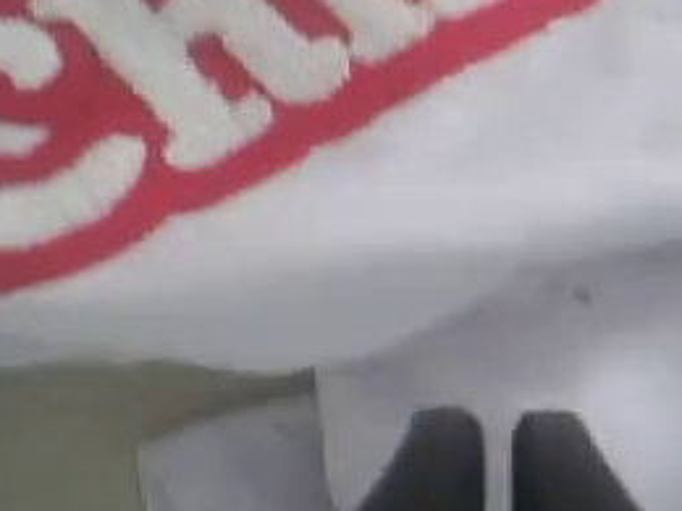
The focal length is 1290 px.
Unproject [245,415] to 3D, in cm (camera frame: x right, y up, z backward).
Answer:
(-2.3, -4.0, -32.6)

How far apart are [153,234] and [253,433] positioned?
0.069 metres

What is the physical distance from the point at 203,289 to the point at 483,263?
0.060 metres

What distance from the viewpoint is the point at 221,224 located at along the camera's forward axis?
28.2cm

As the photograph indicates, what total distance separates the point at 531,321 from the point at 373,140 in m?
0.066

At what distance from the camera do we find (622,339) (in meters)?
0.330

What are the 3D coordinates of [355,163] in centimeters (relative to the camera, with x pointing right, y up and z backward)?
(0.3, 2.1, -29.2)

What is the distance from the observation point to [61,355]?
31.8 cm

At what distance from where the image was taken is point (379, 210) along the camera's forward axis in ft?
0.926

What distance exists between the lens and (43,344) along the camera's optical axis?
12.43 inches

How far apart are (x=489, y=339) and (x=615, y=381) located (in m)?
0.035

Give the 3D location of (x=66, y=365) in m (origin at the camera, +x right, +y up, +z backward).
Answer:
(-0.064, -0.026, -0.320)

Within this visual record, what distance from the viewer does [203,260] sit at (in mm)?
276

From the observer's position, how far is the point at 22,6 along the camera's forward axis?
1.041 feet

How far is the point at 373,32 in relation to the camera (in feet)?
1.021

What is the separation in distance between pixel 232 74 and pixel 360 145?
35 mm

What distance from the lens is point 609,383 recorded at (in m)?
0.326

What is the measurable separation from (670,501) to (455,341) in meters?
0.071
